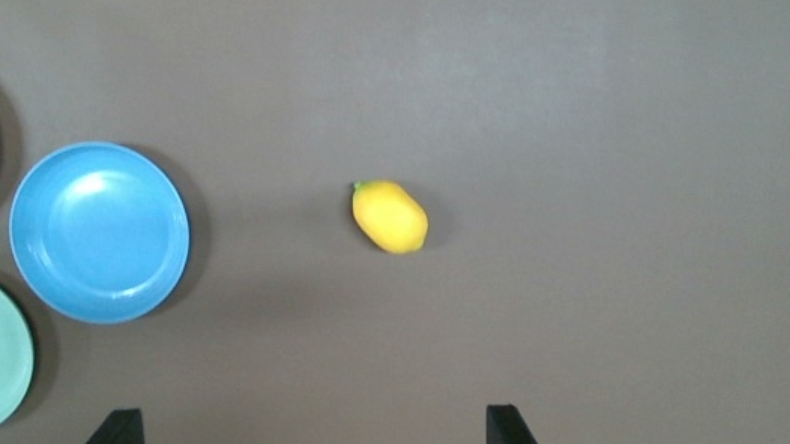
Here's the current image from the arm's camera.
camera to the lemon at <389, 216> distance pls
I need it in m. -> Approx. 0.589 meters
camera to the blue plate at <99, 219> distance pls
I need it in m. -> Approx. 0.650 meters
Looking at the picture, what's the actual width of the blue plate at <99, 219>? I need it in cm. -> Approx. 20.0 centimeters
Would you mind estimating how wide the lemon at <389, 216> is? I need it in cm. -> Approx. 5.9 centimeters
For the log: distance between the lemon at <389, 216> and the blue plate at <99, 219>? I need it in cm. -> Approx. 32.7 centimeters
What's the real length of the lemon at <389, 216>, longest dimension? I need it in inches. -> Approx. 3.7 inches
